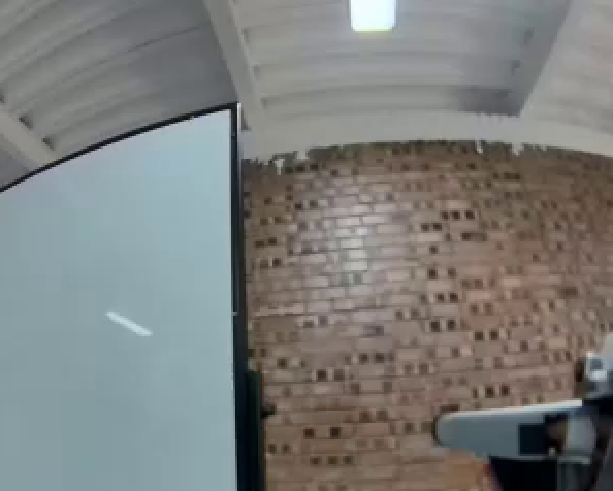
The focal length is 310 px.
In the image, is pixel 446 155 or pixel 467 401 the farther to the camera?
pixel 446 155

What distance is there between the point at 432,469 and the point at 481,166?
1305mm

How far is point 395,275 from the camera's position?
47.82 inches

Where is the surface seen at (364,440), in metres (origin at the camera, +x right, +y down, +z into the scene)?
(0.226, 0.639, 0.927)

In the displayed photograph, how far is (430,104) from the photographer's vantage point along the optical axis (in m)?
1.748

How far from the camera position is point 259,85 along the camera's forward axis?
1.569 m

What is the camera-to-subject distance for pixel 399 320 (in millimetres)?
1129

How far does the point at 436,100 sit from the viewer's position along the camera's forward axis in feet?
5.680

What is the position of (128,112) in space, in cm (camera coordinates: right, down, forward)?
(-87.7, -76.0, 151.8)

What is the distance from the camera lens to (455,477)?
2.813ft

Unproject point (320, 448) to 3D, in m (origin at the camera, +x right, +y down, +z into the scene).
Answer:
(0.078, 0.680, 0.920)

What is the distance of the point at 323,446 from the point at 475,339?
0.681 metres

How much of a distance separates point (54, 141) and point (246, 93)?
1109 mm

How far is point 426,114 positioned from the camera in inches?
65.40

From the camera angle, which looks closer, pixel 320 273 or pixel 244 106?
pixel 320 273

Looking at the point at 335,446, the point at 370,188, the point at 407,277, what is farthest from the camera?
the point at 370,188

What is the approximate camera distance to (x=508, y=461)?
0.465ft

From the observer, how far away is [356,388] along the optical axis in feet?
3.341

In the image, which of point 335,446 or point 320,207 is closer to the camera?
point 335,446

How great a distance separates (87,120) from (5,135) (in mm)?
442

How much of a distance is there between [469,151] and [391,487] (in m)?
1.481

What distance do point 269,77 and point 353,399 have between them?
1.494 metres

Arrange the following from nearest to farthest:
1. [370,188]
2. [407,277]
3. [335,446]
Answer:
[335,446], [407,277], [370,188]
